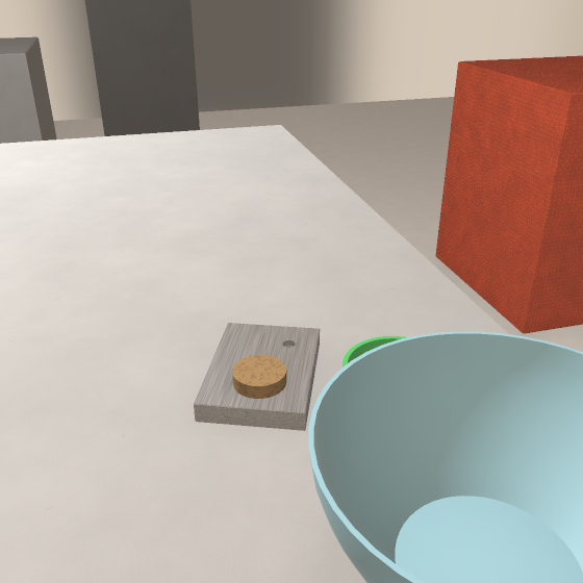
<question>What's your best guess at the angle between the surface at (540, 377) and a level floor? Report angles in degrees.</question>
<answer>Roughly 74 deg</answer>
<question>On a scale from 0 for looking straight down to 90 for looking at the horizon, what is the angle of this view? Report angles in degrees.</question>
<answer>Roughly 62 deg</answer>
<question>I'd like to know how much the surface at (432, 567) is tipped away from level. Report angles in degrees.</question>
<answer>Roughly 0 deg</answer>
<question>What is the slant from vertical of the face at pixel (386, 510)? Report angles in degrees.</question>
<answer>Roughly 40 deg</answer>
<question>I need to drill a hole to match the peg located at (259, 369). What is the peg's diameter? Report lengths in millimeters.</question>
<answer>Roughly 29 mm</answer>
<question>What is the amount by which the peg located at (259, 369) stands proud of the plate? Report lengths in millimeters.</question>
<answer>Roughly 8 mm</answer>
